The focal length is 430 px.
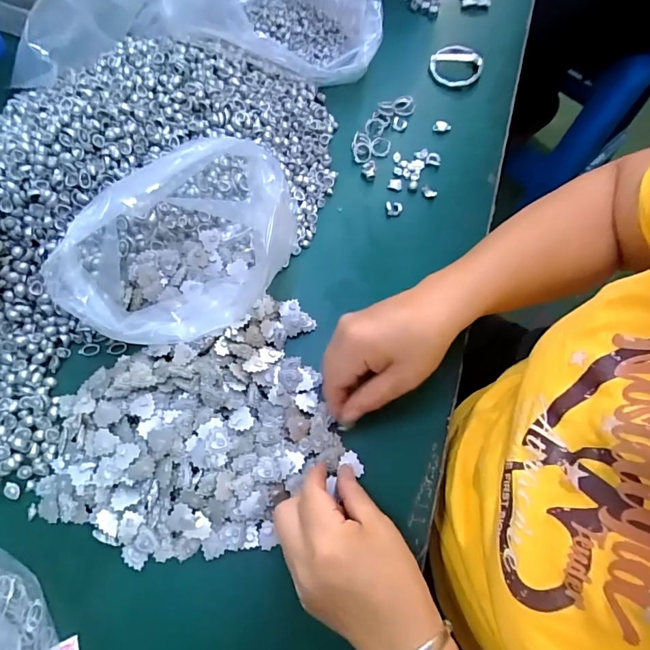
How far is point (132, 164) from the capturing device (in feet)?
1.268

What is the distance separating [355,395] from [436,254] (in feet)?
0.575

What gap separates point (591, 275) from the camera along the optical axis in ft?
1.173

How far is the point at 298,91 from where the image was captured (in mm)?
476

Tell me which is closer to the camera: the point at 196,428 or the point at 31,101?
the point at 196,428

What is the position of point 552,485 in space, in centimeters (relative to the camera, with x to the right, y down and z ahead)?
(12.3, 8.8, 25.1)

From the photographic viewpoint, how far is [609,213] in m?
0.342

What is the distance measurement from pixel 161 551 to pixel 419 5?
658 mm

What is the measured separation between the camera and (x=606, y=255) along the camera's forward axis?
1.145ft

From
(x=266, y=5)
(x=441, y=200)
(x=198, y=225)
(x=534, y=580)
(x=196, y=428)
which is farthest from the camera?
(x=266, y=5)

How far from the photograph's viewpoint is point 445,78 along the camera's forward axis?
0.510 meters

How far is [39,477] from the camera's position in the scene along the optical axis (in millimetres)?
314

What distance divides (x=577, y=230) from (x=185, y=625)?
40.1 cm

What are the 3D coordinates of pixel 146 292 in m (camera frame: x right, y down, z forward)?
(-0.153, -0.027, 0.355)

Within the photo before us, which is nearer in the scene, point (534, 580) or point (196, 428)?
point (534, 580)

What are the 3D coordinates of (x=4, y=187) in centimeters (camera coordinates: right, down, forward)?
(-27.3, -11.7, 34.1)

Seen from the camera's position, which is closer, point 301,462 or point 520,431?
point 520,431

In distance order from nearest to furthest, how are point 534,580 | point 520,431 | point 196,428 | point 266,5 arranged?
point 534,580, point 520,431, point 196,428, point 266,5

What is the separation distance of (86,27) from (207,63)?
0.435 ft

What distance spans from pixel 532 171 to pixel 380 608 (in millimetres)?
1220

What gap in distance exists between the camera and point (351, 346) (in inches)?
11.94

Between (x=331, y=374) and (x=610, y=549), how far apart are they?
0.586ft

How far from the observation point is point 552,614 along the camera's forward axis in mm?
214
